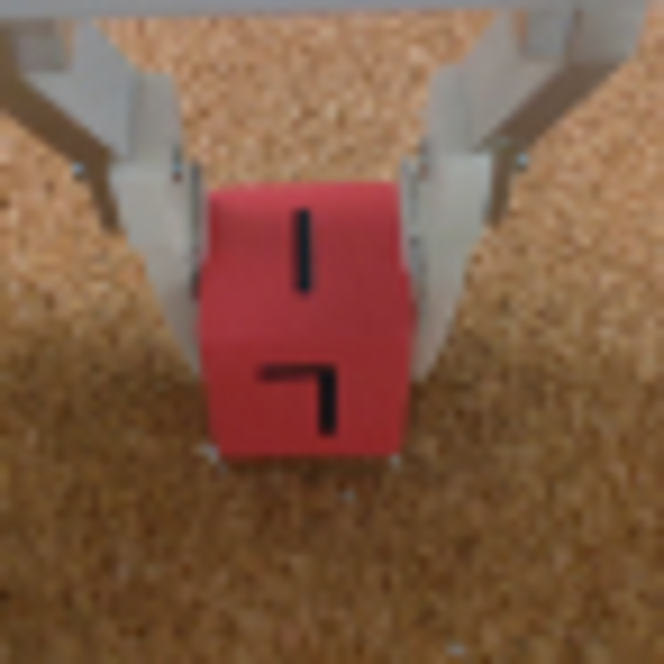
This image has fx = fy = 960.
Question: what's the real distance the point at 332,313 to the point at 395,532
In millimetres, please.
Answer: The real-world distance between the point at 332,313 and the point at 395,532 is approximately 44 millimetres.

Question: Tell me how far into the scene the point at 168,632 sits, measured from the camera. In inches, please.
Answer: The estimated depth of the point at 168,632 from the camera is 6.1 inches.

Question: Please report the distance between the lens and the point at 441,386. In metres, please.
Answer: Seen from the camera, the point at 441,386 lies at a depth of 0.190 metres.

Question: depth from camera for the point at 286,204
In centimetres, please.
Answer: The point at 286,204 appears at a camera distance of 16.2 centimetres.

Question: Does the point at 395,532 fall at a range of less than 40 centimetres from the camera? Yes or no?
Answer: Yes

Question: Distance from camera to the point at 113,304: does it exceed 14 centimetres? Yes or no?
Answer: Yes

